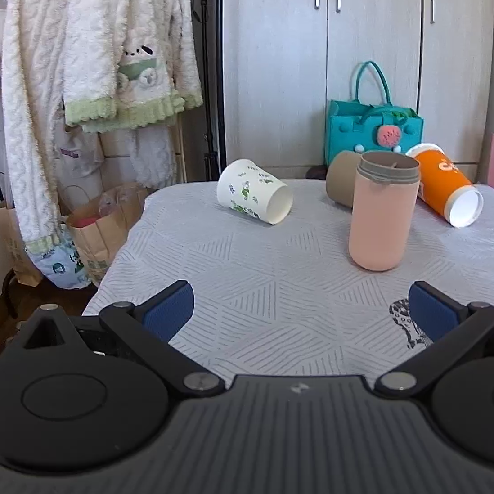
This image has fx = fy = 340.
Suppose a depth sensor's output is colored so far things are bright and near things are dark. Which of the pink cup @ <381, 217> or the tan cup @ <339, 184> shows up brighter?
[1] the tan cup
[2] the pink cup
[1] the tan cup
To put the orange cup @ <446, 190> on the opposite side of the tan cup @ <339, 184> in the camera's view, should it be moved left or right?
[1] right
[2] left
[2] left
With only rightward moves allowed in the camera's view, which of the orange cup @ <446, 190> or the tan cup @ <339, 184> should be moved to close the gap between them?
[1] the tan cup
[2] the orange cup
[1] the tan cup
